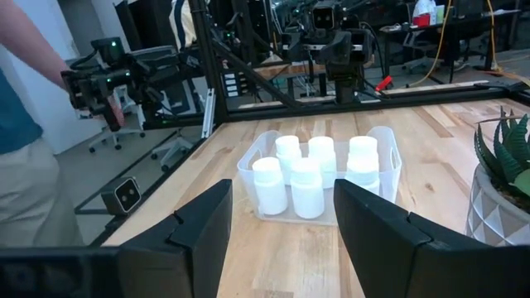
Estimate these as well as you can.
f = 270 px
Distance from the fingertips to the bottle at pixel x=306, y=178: 0.201m.
